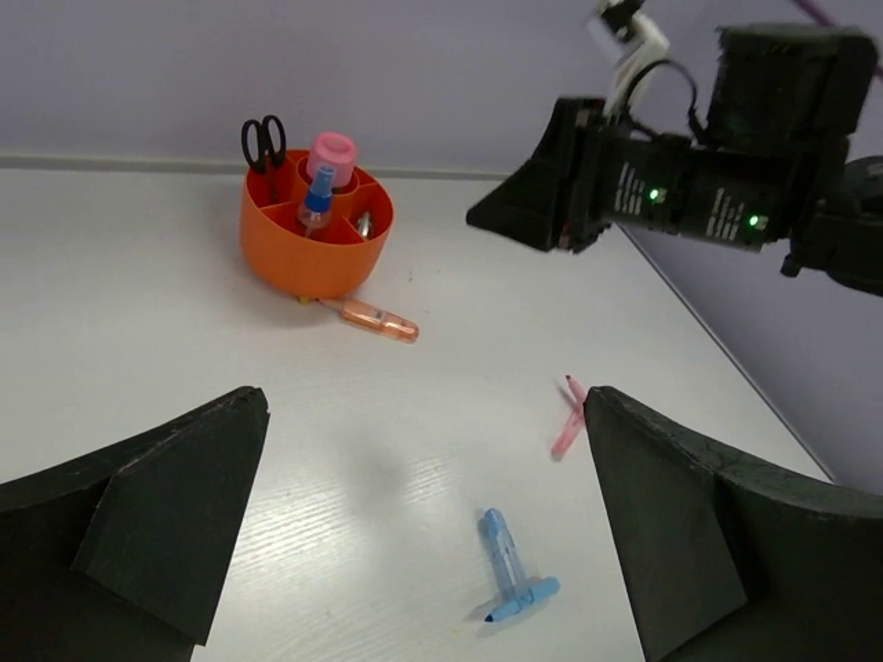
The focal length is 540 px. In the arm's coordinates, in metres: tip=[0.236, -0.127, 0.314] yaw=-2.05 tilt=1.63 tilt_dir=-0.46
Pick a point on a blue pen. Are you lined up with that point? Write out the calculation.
Blue pen: pixel (519, 593)
Going straight down, the gripper lands at: (276, 654)
Offset right in the picture ≈ 0.186 m
Offset up in the picture ≈ 0.057 m
Picture right, in the arm's axes = (cos(yaw), sin(yaw)) = (cos(-2.05), sin(-2.05)) = (-0.461, -0.887)
Picture up, in the arm's axes = (-sin(yaw), cos(yaw)) = (0.887, -0.461)
Move = offset right * picture right + offset up * picture up = 0.186 * (-0.461, -0.887) + 0.057 * (0.887, -0.461) = (-0.035, -0.191) m
New position = tip + move = (0.236, -0.127) + (-0.035, -0.191) = (0.201, -0.318) m
Distance to move = sqrt((-0.035)^2 + (-0.191)^2) = 0.194 m
Lined up (within 0.02 m)? 0.194 >= 0.02, so no
